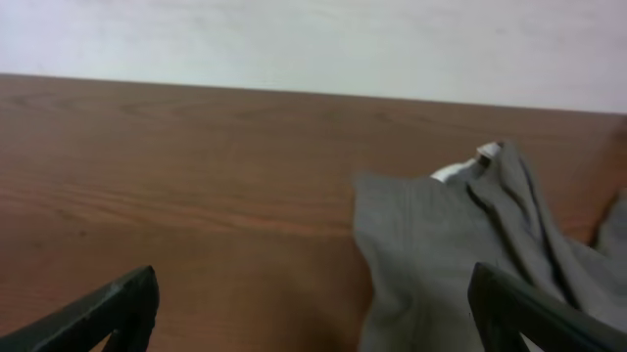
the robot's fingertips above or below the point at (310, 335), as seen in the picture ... Above.
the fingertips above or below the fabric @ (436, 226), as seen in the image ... Below.
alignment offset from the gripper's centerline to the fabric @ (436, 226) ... Right by 13.6 cm, down by 12.4 cm.
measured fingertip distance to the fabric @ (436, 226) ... 28.7 cm.
